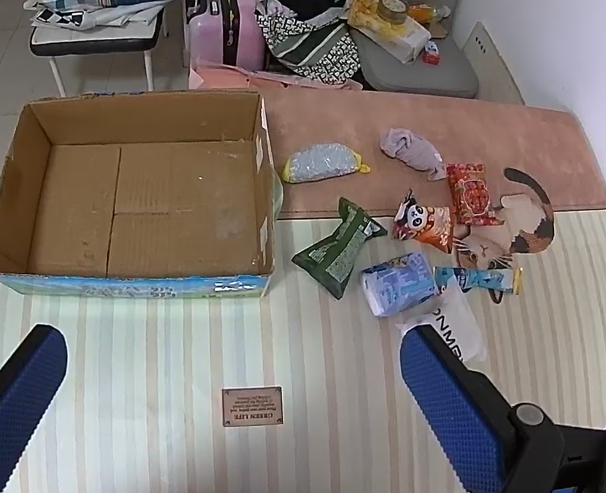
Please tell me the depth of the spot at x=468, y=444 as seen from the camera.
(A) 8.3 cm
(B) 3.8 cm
A

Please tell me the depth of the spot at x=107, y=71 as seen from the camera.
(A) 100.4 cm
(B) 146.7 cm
B

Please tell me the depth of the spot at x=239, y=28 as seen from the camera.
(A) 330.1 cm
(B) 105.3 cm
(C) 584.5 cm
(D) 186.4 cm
B

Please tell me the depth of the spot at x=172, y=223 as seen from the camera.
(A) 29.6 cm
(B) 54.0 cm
B

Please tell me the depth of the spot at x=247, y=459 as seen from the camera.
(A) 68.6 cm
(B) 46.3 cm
B

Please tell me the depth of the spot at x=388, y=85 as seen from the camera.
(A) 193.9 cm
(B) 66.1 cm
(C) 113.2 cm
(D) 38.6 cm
C

